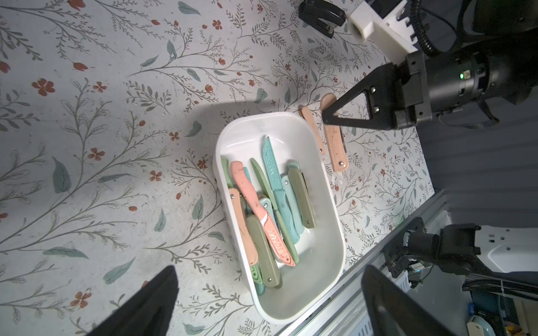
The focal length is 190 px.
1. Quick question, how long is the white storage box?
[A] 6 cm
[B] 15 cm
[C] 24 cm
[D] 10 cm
[C]
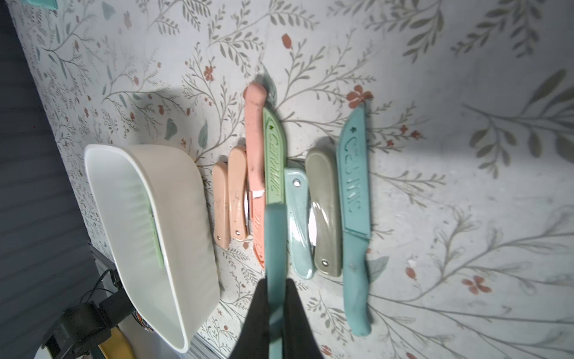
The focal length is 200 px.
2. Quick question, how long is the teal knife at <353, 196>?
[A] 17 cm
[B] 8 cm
[A]
